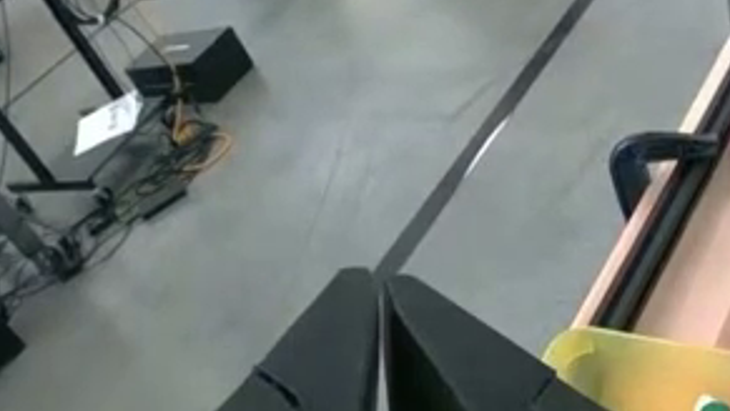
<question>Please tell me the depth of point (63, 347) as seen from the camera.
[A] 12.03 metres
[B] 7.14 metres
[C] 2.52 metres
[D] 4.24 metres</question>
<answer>[C] 2.52 metres</answer>
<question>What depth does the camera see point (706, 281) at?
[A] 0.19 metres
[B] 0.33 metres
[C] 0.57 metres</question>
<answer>[C] 0.57 metres</answer>
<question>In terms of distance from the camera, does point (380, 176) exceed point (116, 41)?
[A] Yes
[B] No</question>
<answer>[B] No</answer>
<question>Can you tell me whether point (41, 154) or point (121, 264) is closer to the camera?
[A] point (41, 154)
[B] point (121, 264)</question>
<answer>[B] point (121, 264)</answer>
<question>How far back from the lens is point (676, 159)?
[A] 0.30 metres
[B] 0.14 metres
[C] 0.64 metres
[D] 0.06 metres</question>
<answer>[C] 0.64 metres</answer>
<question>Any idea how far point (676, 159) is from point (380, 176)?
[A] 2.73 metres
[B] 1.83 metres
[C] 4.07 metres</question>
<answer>[B] 1.83 metres</answer>
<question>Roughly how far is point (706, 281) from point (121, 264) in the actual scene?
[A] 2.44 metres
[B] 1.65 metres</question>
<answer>[A] 2.44 metres</answer>
